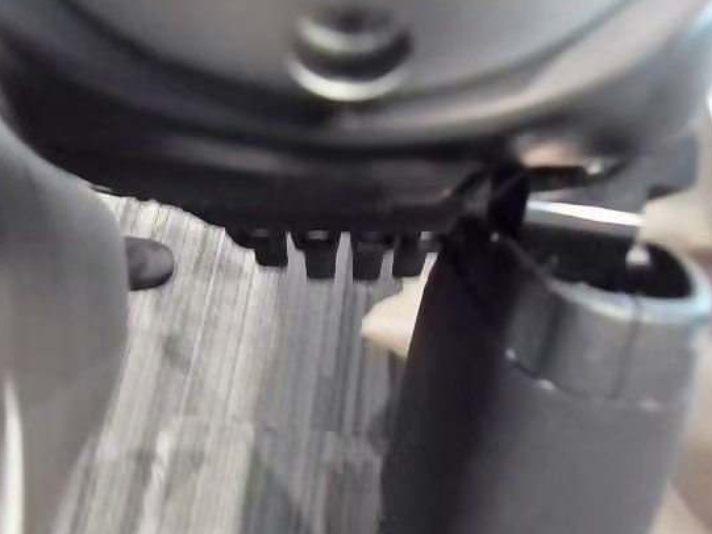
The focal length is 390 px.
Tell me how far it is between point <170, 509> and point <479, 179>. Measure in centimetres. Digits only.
57.9

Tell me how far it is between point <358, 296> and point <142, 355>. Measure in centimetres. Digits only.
32.3

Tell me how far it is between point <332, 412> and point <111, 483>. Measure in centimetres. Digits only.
29.6

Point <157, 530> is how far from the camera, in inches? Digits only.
18.0

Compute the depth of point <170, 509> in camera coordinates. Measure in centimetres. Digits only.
46.7

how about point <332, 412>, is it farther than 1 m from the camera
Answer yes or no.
no

